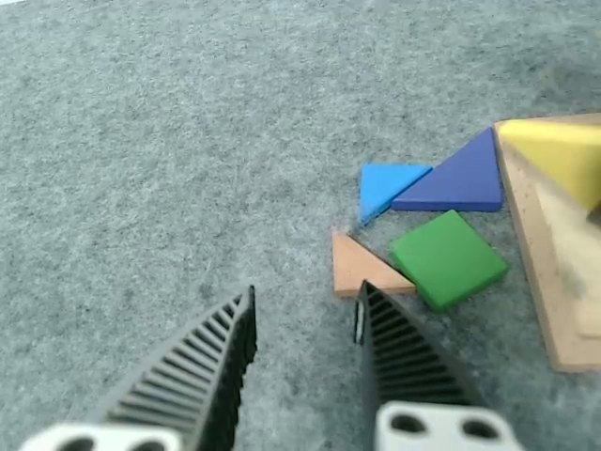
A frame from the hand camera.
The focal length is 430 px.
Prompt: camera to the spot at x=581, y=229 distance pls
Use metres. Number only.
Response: 0.176

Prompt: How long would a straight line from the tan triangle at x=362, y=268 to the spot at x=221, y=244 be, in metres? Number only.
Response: 0.062

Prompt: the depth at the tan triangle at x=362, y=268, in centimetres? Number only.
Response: 17.7

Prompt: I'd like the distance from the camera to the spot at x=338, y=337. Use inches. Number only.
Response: 6.5

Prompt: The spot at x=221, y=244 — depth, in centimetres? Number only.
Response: 18.9

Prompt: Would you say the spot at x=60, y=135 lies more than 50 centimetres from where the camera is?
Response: Nope.

